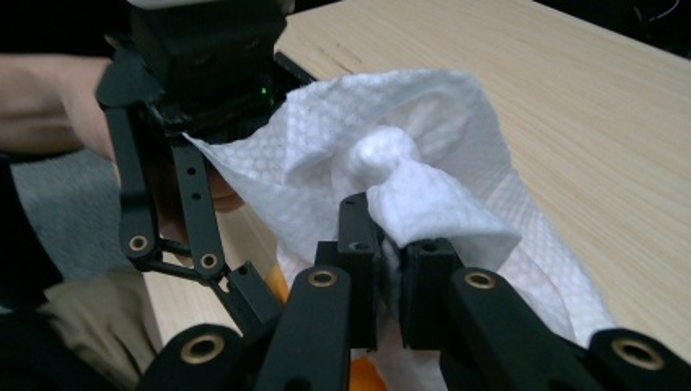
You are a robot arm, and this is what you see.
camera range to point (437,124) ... 104 millimeters
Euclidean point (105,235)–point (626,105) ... 1243 millimeters
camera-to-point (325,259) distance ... 80 millimeters
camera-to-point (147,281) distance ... 243 millimeters
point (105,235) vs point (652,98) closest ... point (652,98)
